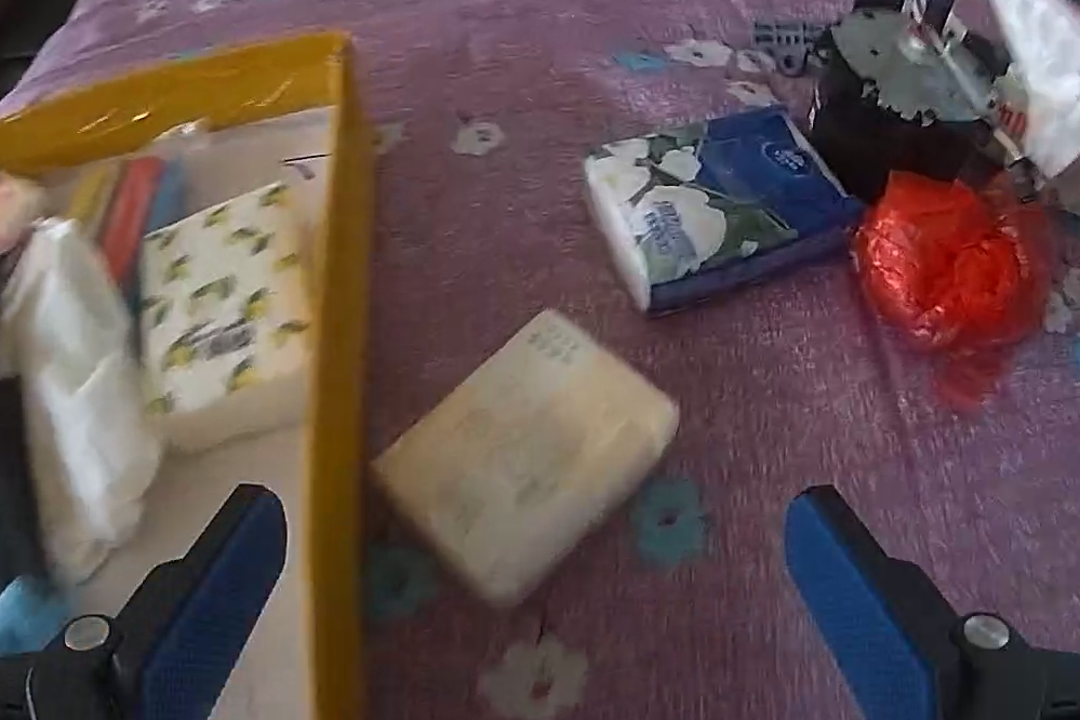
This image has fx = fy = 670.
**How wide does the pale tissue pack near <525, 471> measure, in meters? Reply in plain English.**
The pale tissue pack near <525, 471> measures 0.064 meters across.

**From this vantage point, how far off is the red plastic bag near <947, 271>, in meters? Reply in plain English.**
The red plastic bag near <947, 271> appears at a camera distance of 0.159 meters.

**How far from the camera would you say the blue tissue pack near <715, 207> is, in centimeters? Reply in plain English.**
The blue tissue pack near <715, 207> sits 17.9 centimeters from the camera.

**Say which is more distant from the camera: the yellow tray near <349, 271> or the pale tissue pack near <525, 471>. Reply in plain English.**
Seen from the camera, of the yellow tray near <349, 271> and the pale tissue pack near <525, 471> the further one is the yellow tray.

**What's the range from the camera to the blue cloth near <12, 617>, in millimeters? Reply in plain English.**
The camera sees the blue cloth near <12, 617> at a depth of 112 millimeters.

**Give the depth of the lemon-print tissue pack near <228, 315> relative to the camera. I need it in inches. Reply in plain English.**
The lemon-print tissue pack near <228, 315> appears at a camera distance of 6.7 inches.

